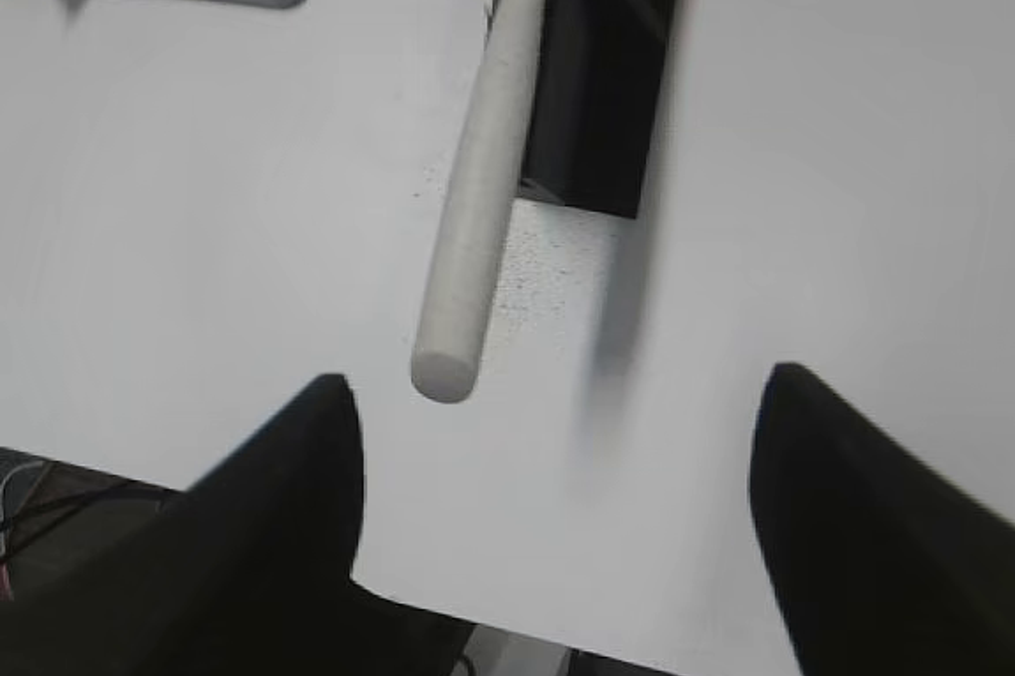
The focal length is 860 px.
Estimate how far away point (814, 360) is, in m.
0.363
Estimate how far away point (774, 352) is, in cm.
36.5
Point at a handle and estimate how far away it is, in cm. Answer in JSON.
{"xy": [488, 159], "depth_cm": 23.3}
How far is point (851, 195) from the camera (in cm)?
36.3
